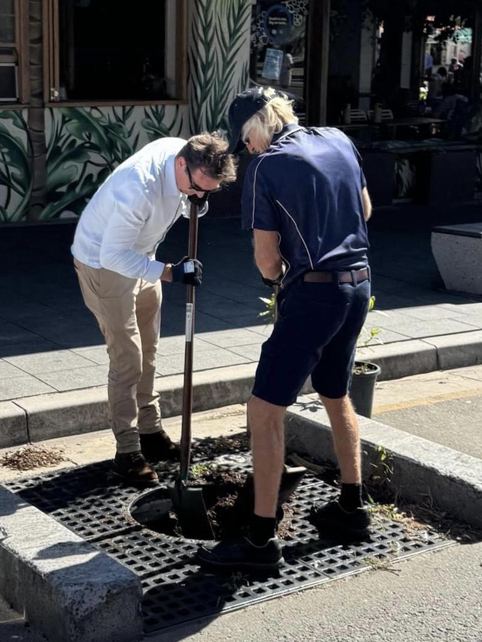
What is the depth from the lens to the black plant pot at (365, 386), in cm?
573.0
